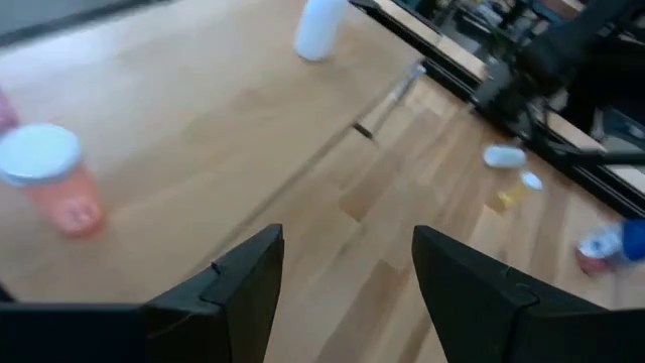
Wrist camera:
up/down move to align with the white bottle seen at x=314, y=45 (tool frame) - Up by 7.2 cm.
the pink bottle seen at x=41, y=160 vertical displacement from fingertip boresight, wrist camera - Up by 2.2 cm.
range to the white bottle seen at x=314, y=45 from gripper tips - 23.3 cm.
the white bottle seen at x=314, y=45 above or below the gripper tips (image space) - Above.
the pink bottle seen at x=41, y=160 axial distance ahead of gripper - 2.2 cm.
